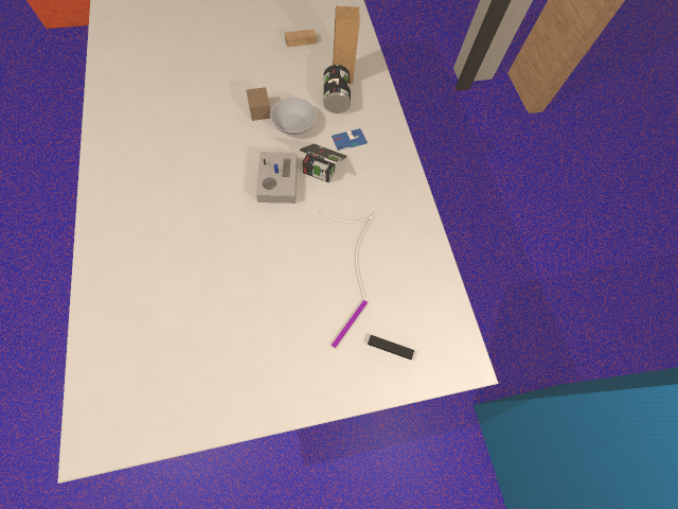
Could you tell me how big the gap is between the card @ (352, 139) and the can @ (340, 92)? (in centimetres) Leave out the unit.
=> 6.0
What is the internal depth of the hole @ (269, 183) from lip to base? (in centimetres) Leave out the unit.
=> 3.1
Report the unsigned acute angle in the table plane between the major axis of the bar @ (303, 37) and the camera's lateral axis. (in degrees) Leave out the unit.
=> 14
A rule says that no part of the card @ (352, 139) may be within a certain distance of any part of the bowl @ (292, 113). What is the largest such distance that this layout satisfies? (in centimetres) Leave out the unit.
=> 5.8
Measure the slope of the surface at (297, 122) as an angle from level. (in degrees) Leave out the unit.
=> 0
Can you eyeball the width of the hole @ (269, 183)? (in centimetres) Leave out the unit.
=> 3.5
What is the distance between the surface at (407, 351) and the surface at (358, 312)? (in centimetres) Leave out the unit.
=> 13.2
